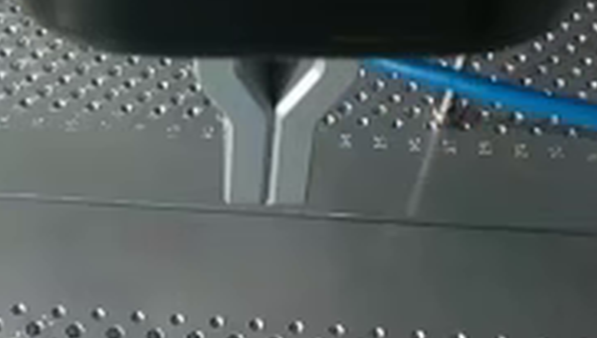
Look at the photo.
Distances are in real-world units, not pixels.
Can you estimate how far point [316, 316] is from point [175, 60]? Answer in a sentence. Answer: It's about 19.2 cm.
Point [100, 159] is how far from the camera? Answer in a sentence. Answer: Point [100, 159] sits about 55.5 cm away.
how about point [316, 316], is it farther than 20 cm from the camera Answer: yes
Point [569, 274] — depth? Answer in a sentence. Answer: It's 54.1 cm away.
